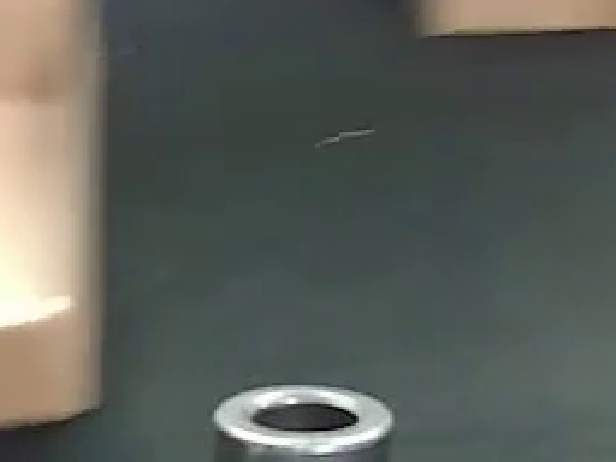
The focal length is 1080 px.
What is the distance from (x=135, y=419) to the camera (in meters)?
0.30

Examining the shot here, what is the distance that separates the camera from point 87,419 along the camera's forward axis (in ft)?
0.98

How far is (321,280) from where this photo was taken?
1.104 ft

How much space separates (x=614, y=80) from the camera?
409mm

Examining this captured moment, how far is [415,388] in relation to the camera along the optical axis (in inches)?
12.00

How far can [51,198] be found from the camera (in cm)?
36.2

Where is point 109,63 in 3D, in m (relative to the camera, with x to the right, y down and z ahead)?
(-0.073, -0.061, 0.417)

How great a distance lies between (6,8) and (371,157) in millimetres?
130

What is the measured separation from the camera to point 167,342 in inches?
12.56

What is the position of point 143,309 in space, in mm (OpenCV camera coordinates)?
(-50, 24, 329)

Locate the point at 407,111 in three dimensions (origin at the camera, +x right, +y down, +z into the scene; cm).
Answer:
(3.6, -4.3, 39.6)

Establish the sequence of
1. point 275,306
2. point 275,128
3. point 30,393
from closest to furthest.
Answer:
point 30,393
point 275,306
point 275,128

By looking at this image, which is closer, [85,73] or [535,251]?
[535,251]

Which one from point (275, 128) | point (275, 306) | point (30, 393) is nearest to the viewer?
point (30, 393)

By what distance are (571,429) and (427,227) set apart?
0.09 m

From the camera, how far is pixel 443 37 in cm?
42.8

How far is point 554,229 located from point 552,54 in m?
0.10

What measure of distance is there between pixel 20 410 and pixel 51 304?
0.122ft

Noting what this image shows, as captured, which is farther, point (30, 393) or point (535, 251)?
point (535, 251)

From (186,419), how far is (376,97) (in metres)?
0.16

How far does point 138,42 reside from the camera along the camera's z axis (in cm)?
42.6
